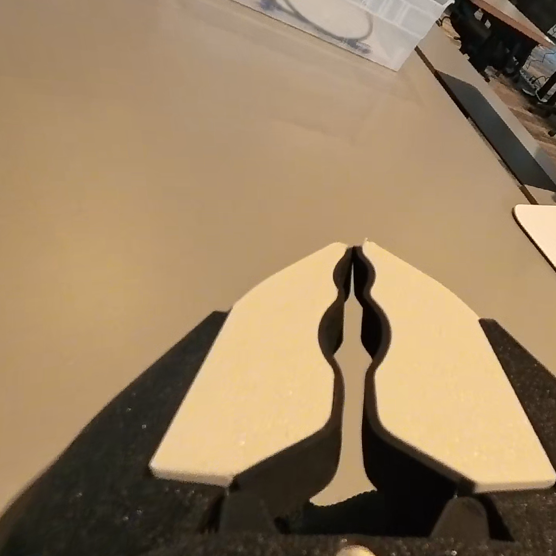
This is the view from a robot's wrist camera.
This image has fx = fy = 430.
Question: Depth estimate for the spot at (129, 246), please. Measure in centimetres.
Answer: 22.5 centimetres.

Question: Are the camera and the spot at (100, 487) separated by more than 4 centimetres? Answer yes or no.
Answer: Yes.

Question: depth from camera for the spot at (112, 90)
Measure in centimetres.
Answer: 29.5 centimetres.

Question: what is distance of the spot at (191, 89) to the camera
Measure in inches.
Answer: 13.0 inches.

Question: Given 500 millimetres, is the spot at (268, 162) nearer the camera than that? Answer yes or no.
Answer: Yes.

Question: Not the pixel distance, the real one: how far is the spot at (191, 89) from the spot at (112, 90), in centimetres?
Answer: 5.8 centimetres.

